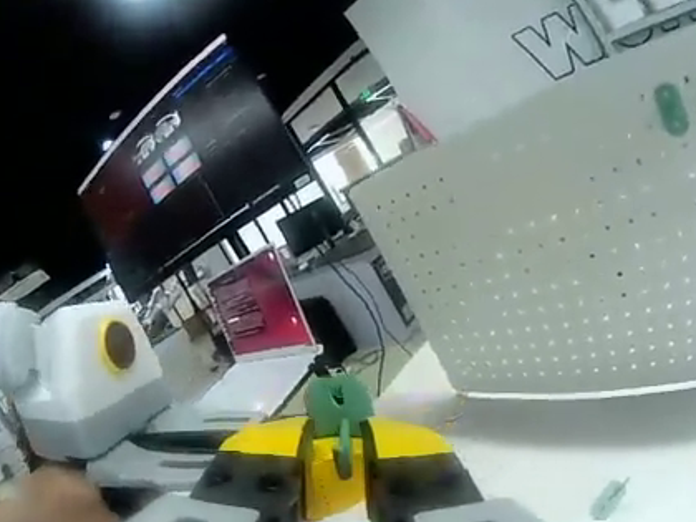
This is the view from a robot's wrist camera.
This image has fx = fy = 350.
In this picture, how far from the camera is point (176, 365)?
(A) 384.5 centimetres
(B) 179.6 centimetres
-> A
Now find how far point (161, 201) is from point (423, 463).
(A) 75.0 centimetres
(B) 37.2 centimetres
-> A
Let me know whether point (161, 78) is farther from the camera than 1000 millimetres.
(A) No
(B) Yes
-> B
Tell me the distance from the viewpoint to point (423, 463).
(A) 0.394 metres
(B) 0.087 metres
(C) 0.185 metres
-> B
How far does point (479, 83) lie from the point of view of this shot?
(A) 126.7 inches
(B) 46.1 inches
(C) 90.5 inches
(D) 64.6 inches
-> C
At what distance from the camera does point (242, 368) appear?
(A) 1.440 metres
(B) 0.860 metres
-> B
